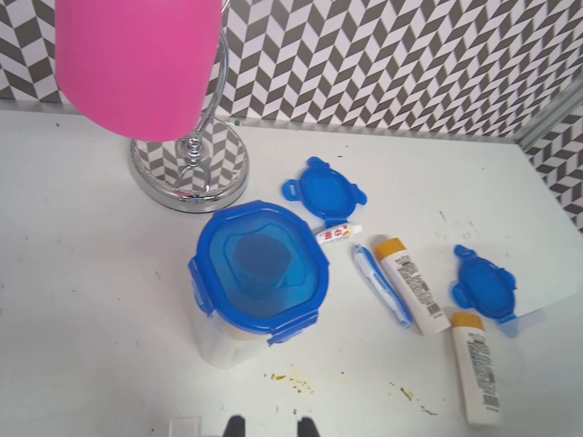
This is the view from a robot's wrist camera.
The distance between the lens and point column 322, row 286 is 8.0 in.
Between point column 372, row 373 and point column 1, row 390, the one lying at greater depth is point column 372, row 373.
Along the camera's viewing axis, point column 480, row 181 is 24.2 in out.
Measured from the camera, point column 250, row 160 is 17.5 in away.
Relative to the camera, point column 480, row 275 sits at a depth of 18.3 in.
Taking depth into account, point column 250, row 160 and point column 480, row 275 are 13.7 in apart.
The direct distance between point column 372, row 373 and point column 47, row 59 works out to 19.4 in.
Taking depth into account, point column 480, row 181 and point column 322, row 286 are 20.8 in apart.
